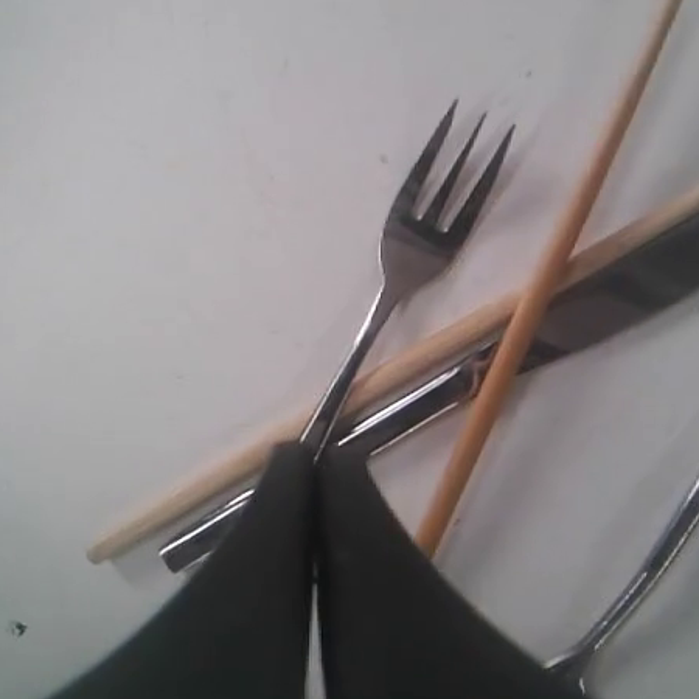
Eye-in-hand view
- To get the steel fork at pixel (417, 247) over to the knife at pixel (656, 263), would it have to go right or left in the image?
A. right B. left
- A
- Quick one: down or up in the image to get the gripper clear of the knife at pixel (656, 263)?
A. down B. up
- A
